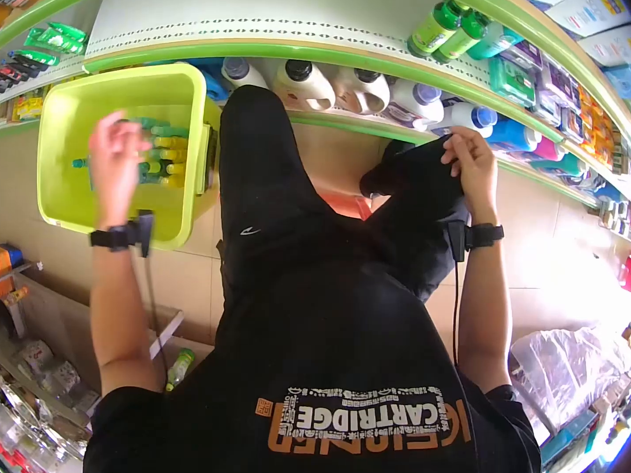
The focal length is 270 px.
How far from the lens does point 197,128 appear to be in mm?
418

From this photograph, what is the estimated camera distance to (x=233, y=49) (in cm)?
38.9

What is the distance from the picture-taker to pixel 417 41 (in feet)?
1.15

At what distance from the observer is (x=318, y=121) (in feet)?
2.71

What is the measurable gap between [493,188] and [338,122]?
0.57 m

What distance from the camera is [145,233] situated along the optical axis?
0.34 meters

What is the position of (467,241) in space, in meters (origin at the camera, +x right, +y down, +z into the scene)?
(0.262, 0.012, 0.411)

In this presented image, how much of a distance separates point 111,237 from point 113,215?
0.03 m

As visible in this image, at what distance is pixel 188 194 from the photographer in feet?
1.47

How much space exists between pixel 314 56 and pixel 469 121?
0.47 metres

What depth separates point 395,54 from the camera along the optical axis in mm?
395

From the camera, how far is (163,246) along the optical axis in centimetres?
46.9

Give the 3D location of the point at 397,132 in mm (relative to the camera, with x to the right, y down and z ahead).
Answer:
(273, -325, 793)

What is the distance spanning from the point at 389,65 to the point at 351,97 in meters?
0.25

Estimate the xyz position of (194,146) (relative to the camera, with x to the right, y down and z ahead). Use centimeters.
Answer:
(-21.2, -16.1, 42.8)

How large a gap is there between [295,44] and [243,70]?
8.60 inches

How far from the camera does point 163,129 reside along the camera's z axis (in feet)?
1.72

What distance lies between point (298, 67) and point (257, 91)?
14.1 cm
